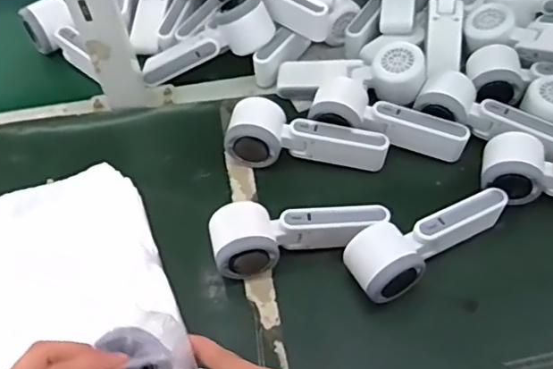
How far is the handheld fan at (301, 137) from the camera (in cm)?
59.9
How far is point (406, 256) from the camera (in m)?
0.503
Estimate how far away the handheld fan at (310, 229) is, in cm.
53.9
